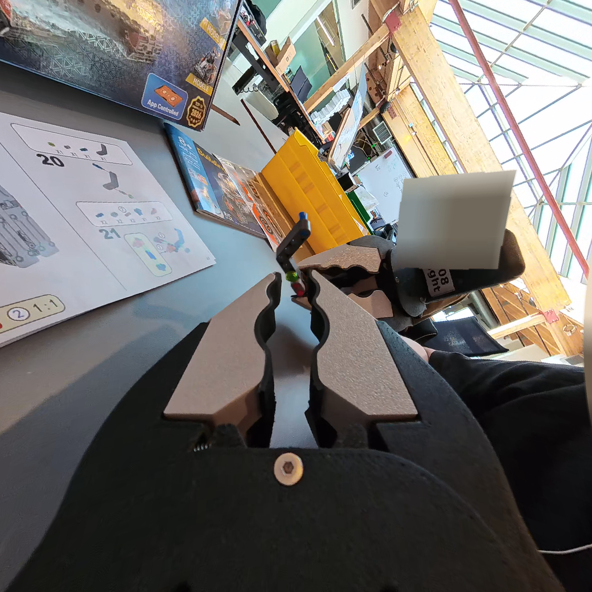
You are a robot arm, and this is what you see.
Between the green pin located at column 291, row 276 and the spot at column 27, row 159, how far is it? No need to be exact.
0.16 m.

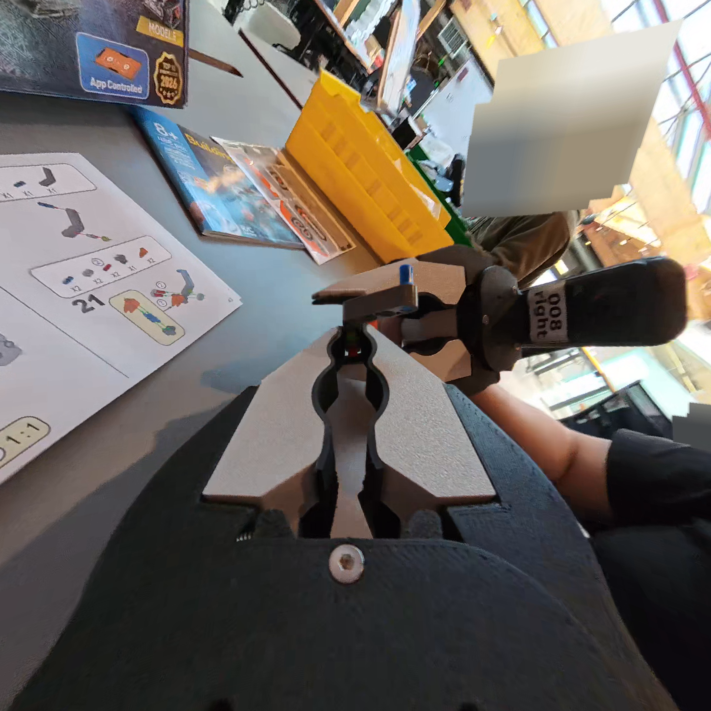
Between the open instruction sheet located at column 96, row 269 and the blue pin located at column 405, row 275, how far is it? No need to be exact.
0.16 m.

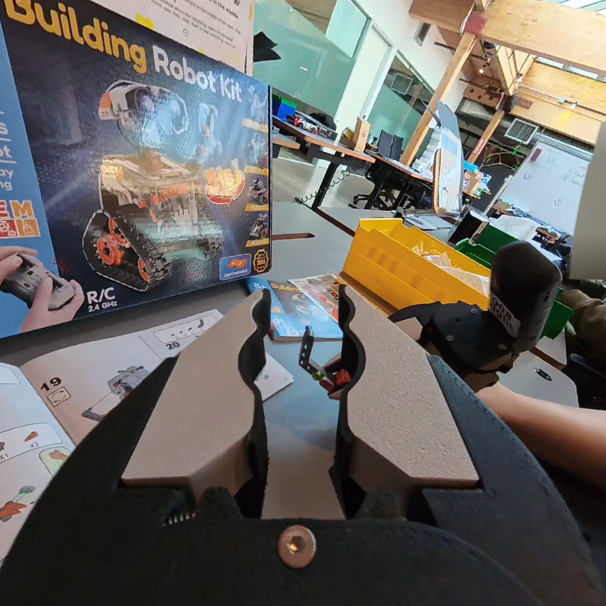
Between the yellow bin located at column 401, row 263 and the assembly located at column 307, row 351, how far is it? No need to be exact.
0.36 m.

